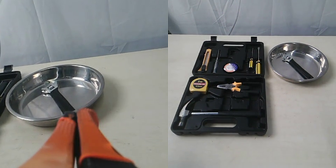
Q1. Checking: how far is the bowl at (84,84) from my camera right now? Report lengths in cm. Format: JSON
A1. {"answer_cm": 54.4}

Q2. How far is the wrench at (57,97) from where the picture was taken? Report lengths in cm. Format: JSON
A2. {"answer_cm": 51.2}

Q3. Tell which is farther away: point (78,139) or point (140,9). Format: JSON
A3. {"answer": "point (140,9)"}

Q4. How distant is the bowl at (84,84) from the wrench at (57,97)? Report lengths in cm. Format: JSON
A4. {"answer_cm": 8.2}

